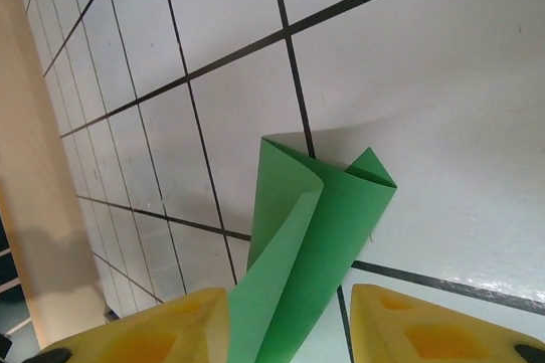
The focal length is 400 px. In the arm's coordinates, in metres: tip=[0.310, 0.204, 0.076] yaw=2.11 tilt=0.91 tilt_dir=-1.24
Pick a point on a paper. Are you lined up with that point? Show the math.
Paper: at (318, 210)
Spot straight below the gripper: (439, 226)
Error right in the picture ~ -0.048 m
Error up in the picture ~ -0.008 m (measured parallel to the ground, though from here the point appears above the landing spot)
Picture right, in the arm's axes = (cos(yaw), sin(yaw)) = (cos(2.11), sin(2.11)) = (-0.513, 0.858)
Picture up, in the arm's axes = (-sin(yaw), cos(yaw)) = (-0.858, -0.513)
Move = error right * picture right + error up * picture up = -0.048 * (-0.513, 0.858) + (-0.008) * (-0.858, -0.513) = (0.031, -0.037) m
Target = tip + move = (0.310, 0.204) + (0.031, -0.037) = (0.341, 0.167) m
Length of the move = sqrt(0.031**2 + (-0.037)**2) = 0.048 m
Lined up (within 0.02 m)? 0.048 >= 0.02, so no
